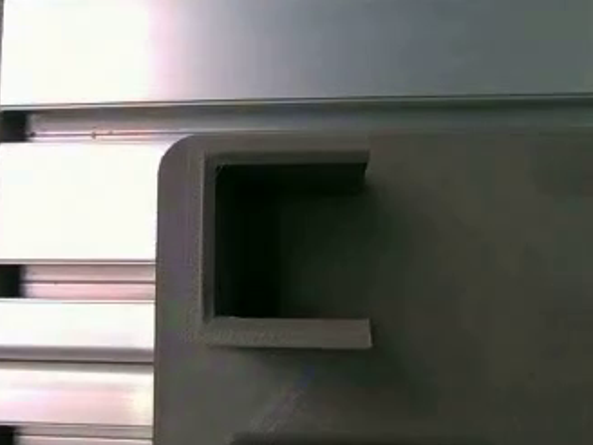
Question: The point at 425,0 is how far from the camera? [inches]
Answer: 7.1in.

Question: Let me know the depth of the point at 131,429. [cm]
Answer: 17.0cm.

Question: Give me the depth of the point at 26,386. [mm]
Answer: 169mm.

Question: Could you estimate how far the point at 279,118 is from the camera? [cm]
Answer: 18.0cm.

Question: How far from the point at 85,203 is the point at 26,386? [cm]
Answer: 4.7cm.

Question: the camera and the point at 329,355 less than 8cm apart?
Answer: No.

